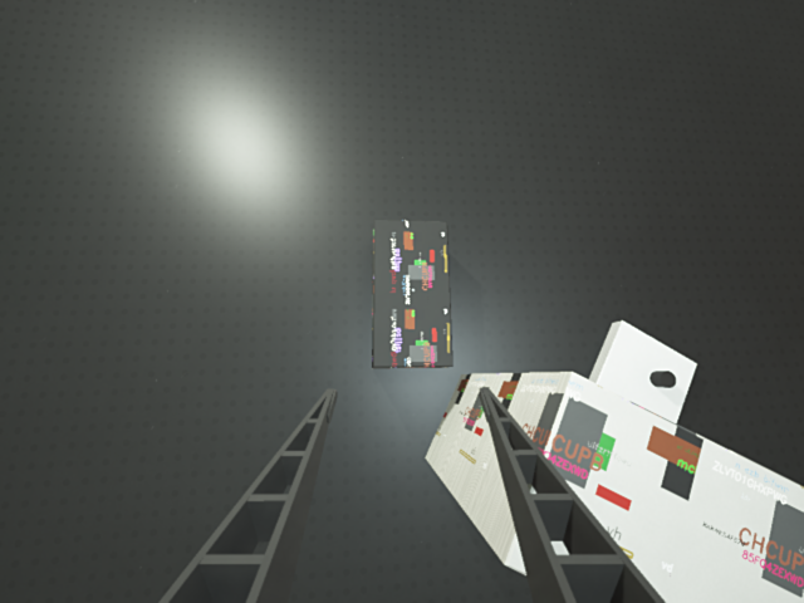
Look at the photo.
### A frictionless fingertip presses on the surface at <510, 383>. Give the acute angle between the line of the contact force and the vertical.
90 degrees.

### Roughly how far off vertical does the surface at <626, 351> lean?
90 degrees.

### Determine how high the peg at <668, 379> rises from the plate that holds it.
11 millimeters.

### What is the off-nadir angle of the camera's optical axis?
13 degrees.

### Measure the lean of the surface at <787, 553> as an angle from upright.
90 degrees.

